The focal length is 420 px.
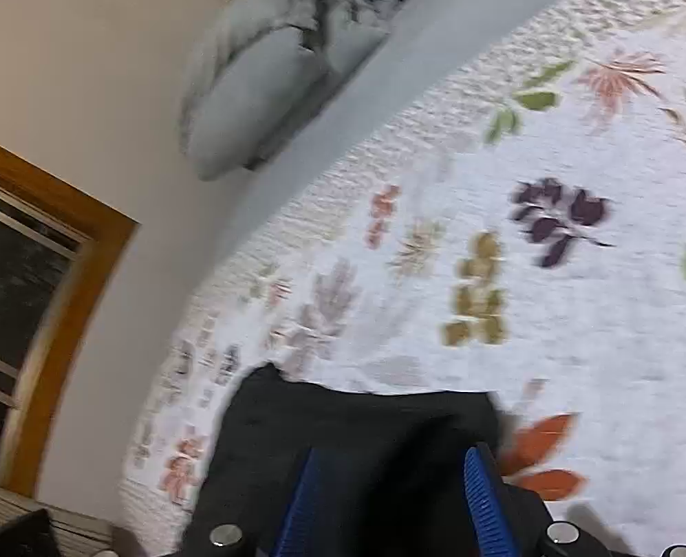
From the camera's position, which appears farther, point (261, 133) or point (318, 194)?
point (261, 133)

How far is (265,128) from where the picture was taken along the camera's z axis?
1.273 metres

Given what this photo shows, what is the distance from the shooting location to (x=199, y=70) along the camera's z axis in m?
1.229

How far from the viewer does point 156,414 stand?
97.4 centimetres

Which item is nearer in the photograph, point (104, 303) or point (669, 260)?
point (669, 260)

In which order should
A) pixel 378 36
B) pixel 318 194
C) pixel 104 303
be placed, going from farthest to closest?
pixel 104 303
pixel 378 36
pixel 318 194

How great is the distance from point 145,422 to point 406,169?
3.226ft

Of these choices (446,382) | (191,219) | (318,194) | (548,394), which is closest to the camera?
(548,394)

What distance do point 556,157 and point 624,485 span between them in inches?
9.23

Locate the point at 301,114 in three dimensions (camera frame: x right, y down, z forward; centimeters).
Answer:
(-13.5, -50.9, 123.7)

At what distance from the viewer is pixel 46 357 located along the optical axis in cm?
143.9

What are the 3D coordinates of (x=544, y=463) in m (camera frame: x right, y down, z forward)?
(0.096, 0.087, 0.170)

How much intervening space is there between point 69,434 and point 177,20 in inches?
83.20

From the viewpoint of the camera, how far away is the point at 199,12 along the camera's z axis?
1860 mm

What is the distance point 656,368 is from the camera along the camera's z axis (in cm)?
14.4

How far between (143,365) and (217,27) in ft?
4.472

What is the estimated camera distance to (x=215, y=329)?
0.924 metres

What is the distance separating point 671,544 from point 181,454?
2.488 feet

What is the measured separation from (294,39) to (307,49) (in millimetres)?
46

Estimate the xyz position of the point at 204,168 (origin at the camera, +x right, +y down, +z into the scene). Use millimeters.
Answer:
(-504, -410, 1448)

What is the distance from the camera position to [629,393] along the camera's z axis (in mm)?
151

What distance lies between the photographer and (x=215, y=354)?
831 mm

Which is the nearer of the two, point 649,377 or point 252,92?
point 649,377
